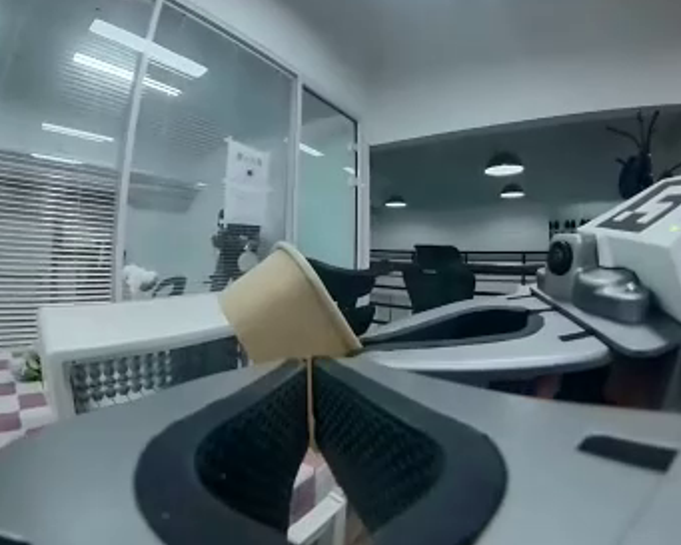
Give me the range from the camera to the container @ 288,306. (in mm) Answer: around 135 mm
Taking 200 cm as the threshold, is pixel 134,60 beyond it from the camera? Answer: nope
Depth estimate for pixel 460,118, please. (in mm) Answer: around 2112 mm
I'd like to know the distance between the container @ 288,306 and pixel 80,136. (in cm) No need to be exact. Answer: around 127 cm
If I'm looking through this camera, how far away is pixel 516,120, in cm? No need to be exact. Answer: around 188 cm
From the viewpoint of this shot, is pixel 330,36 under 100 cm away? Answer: nope
